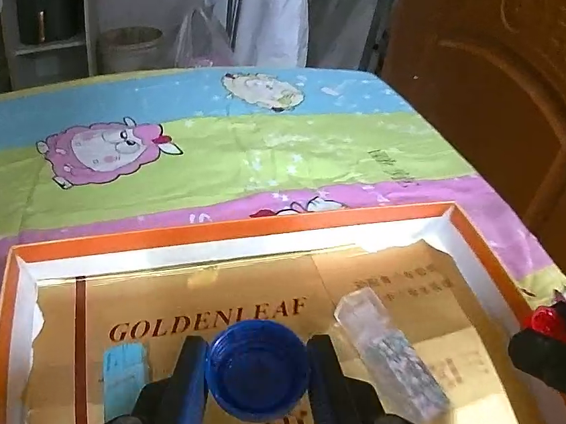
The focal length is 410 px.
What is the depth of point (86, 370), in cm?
19.2
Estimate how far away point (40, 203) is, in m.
0.282
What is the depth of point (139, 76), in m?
0.456
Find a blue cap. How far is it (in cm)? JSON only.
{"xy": [258, 376], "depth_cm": 11.1}
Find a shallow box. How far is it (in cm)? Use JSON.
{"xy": [479, 236], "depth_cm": 25.5}
